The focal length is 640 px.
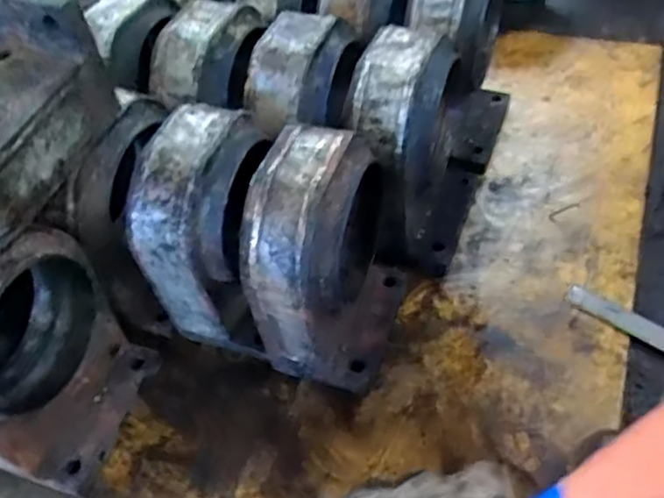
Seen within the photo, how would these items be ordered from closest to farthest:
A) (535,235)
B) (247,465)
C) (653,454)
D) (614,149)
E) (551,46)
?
1. (653,454)
2. (247,465)
3. (535,235)
4. (614,149)
5. (551,46)

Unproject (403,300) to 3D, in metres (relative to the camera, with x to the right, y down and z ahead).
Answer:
(0.109, 0.078, 0.979)

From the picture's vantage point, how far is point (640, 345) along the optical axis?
909 mm

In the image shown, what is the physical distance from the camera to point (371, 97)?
0.828m

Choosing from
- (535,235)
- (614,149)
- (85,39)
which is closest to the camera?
(85,39)

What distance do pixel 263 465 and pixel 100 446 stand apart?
0.691 ft

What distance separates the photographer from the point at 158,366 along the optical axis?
0.890 m

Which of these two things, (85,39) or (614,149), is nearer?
(85,39)

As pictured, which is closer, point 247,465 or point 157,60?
point 247,465

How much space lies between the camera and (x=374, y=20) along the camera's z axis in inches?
40.36

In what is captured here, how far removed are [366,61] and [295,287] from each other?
340 millimetres

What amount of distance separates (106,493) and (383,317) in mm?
424

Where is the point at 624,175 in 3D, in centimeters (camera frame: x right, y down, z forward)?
(53.9, -13.5, 118.5)

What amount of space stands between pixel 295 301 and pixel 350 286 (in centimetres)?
17.8

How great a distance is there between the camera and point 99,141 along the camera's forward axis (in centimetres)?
76.2

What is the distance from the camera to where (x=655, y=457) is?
1.031 feet

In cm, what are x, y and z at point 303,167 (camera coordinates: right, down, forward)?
(-3.1, -8.9, 69.9)

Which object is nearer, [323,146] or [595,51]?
[323,146]

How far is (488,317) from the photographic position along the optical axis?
3.109ft

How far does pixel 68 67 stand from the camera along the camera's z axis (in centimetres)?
67.3

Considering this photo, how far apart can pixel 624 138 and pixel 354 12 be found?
0.623 meters

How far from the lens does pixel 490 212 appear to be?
1104 millimetres

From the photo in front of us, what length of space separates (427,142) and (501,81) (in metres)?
0.585
